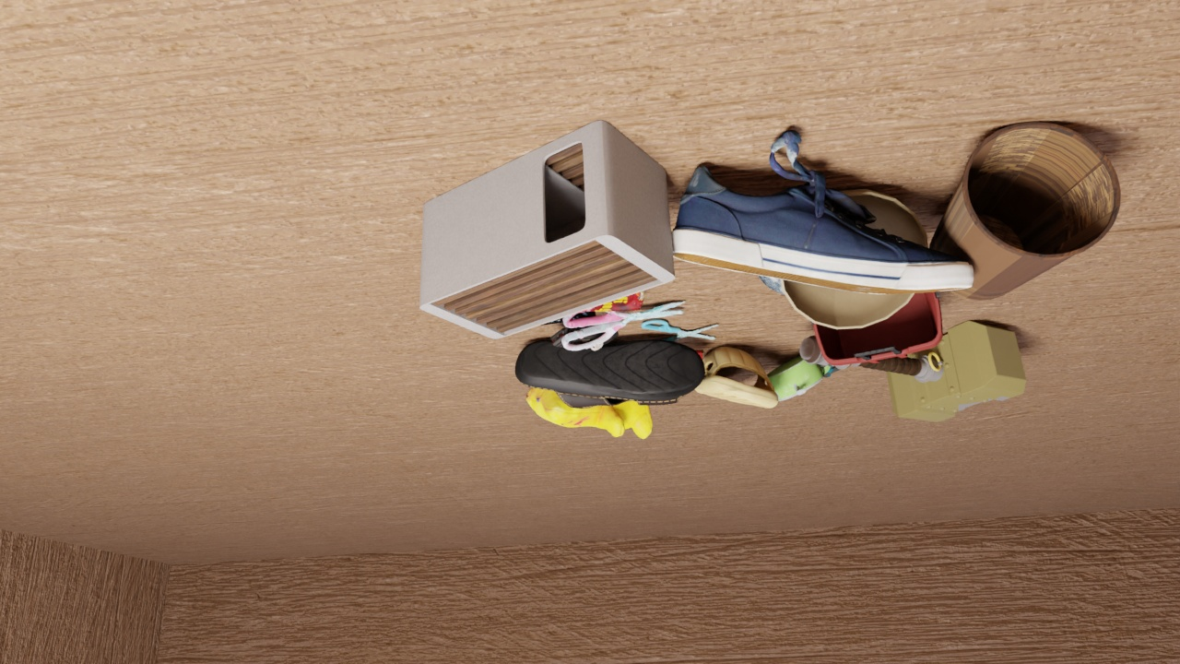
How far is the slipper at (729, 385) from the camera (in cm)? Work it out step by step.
Opposite edges: (698, 386), (777, 403)
Actual span across the line of sight ≈ 12.3 cm
Apparent span = sqrt((777 - 698)^2 + (403 - 386)^2) = 81 px
Focal length ≈ 850 px
Depth = focal length * actual span / apparent span = 850 * 12.3 / 81 = 129.1 cm
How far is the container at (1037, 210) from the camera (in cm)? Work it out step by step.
Opposite edges: (931, 248), (1104, 154)
Actual span across the line of sight ≈ 19.3 cm
Apparent span = sqrt((1104 - 931)^2 + (248 - 154)^2) = 197 px
Depth = focal length * actual span / apparent span = 850 * 19.3 / 197 = 83.3 cm
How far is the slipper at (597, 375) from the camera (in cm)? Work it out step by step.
Opposite edges: (514, 372), (704, 372)
Actual span across the line of sight ≈ 27.0 cm
Apparent span = 704 - 514 = 190 px
Depth = focal length * actual span / apparent span = 850 * 27.0 / 190 = 120.8 cm
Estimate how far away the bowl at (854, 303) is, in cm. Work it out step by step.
Opposite edges: (907, 207), (813, 324)
Actual span across the line of sight ≈ 15.9 cm
Apparent span = sqrt((907 - 813)^2 + (324 - 207)^2) = 150 px
Depth = focal length * actual span / apparent span = 850 * 15.9 / 150 = 90.1 cm
